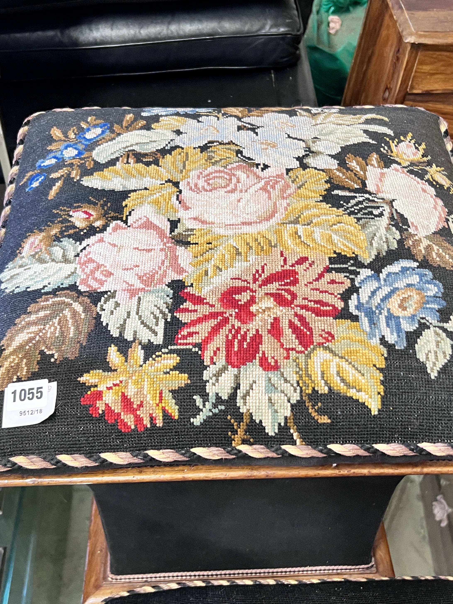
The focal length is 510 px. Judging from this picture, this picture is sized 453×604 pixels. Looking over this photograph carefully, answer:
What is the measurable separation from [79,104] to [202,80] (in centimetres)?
26

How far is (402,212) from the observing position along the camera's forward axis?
590mm

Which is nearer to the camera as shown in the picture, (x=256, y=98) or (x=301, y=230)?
(x=301, y=230)

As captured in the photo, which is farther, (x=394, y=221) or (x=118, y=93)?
(x=118, y=93)

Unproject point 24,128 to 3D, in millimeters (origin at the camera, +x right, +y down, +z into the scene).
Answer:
(-279, -240, 711)

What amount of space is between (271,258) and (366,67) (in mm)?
756

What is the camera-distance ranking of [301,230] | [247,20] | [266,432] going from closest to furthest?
[266,432], [301,230], [247,20]

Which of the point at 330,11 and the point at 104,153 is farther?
the point at 330,11

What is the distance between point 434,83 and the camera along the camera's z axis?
90 cm

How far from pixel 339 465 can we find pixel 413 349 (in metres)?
0.13

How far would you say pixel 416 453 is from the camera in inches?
19.0

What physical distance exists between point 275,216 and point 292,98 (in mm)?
567

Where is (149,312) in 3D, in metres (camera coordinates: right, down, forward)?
(-0.08, 0.01, 0.51)

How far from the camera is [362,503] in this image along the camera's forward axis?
676mm

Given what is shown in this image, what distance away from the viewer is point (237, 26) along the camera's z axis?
1042 mm

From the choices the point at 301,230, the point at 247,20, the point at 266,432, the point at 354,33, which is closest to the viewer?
the point at 266,432

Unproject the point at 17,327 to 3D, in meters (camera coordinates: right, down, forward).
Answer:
(-0.21, 0.03, 0.51)

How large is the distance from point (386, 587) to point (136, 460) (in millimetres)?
407

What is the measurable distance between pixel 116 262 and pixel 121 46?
2.31 ft

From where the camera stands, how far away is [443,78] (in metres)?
0.89

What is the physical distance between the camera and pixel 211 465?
49 cm

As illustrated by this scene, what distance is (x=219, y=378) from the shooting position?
485 mm

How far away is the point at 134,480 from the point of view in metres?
0.48
